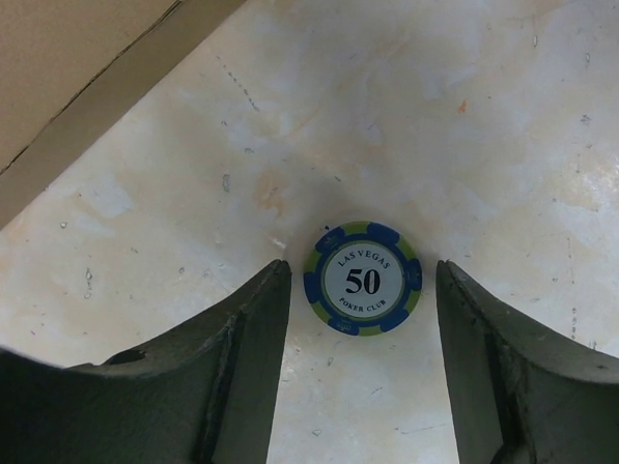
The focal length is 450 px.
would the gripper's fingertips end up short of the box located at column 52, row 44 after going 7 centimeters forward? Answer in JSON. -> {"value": false}
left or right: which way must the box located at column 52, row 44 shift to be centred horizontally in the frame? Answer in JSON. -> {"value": "right"}
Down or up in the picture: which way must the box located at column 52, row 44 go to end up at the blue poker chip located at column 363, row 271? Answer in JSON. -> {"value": "down"}
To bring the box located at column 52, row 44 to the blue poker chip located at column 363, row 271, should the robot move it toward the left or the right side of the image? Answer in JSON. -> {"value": "right"}
